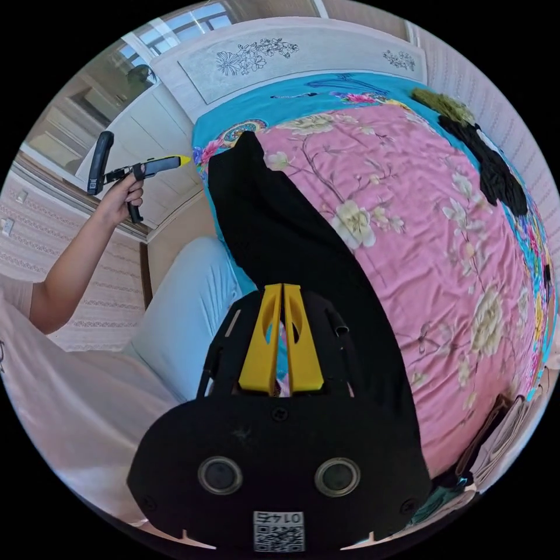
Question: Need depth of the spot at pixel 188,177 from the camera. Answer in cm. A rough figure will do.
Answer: 100 centimeters.

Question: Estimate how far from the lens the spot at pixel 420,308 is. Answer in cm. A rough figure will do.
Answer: 24 centimeters.

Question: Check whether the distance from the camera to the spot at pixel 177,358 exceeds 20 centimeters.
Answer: Yes.

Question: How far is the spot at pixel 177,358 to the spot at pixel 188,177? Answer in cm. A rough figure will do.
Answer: 133 centimeters.

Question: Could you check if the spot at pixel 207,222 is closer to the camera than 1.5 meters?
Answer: Yes.

